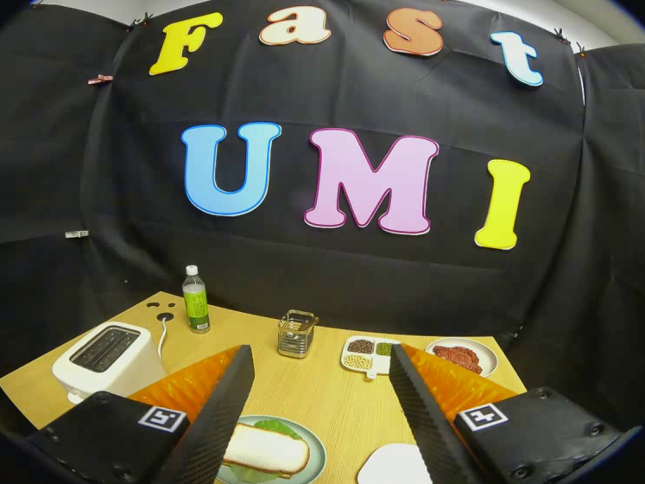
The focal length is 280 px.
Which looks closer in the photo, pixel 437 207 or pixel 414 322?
pixel 437 207

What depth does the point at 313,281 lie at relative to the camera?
82.5 centimetres

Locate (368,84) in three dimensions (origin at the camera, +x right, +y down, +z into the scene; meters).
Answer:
(0.130, -0.521, 0.690)

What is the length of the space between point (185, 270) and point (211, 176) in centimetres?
36.8

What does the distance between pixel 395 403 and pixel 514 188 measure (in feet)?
2.438

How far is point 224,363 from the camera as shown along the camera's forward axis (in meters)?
0.122

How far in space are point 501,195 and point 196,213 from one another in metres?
0.937

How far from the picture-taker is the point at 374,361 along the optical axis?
1.977 ft

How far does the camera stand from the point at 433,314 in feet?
2.647

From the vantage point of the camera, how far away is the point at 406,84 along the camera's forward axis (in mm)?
677

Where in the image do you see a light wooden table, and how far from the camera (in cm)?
(328, 398), 49.6 cm

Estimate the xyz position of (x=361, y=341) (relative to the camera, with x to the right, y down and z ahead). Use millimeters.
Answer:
(99, 295, 684)

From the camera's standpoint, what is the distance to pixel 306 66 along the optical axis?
0.699 metres

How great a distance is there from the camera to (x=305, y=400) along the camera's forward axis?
0.487 meters

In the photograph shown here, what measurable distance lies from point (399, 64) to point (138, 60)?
1.037 metres

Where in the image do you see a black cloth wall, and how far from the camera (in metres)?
(319, 261), 0.810 metres

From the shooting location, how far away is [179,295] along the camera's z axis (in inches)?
35.72

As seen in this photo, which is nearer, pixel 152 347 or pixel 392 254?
pixel 152 347

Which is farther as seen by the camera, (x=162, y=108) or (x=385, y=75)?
(x=162, y=108)
